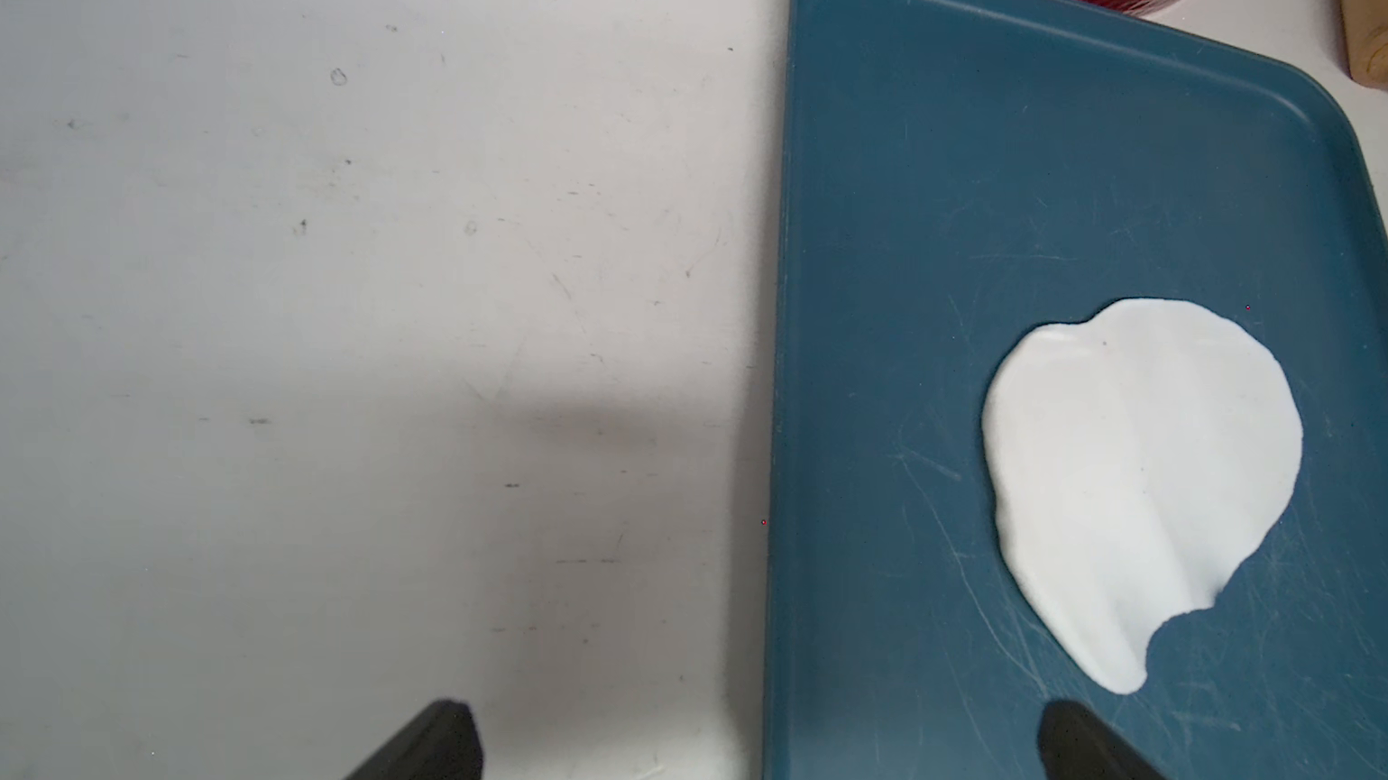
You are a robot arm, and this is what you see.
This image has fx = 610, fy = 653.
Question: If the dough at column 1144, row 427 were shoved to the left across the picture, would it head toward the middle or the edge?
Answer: the middle

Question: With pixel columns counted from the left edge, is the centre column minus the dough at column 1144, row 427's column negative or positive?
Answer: negative

